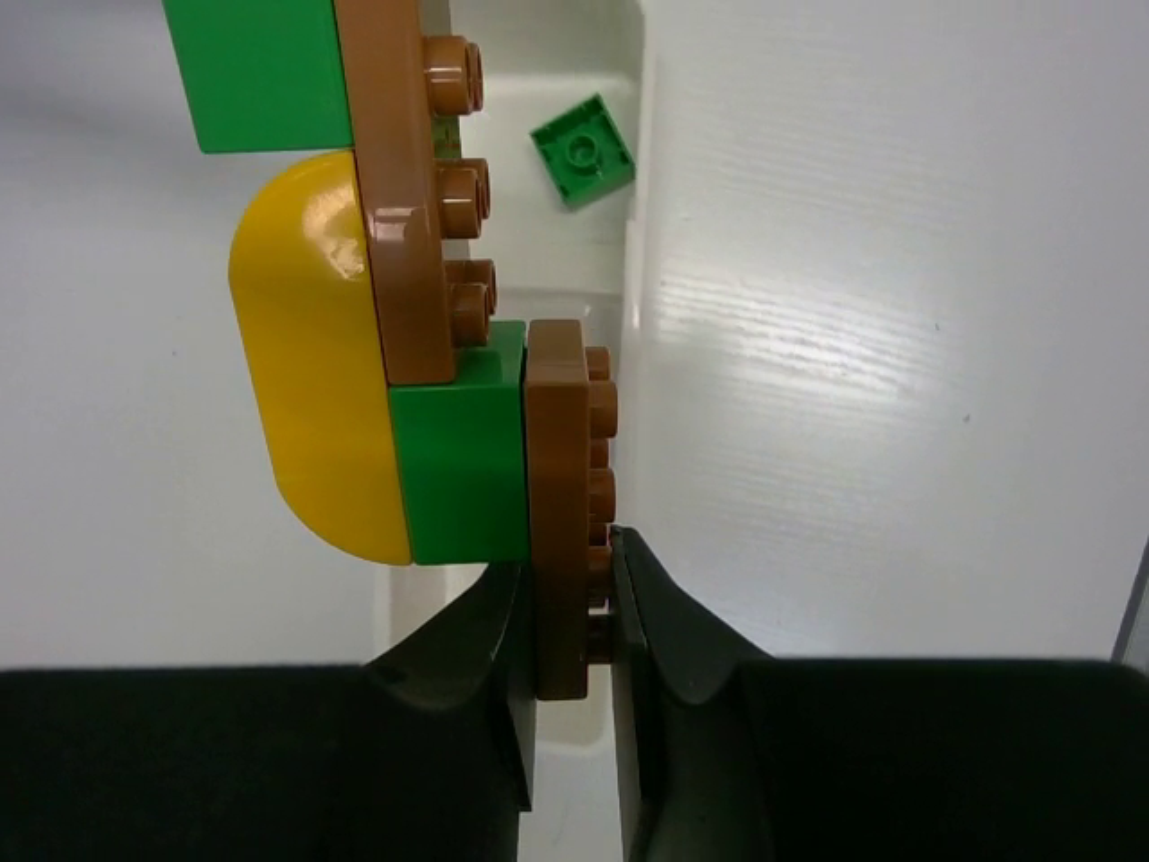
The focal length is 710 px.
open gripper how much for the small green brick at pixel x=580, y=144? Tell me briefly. roughly 0.032 m
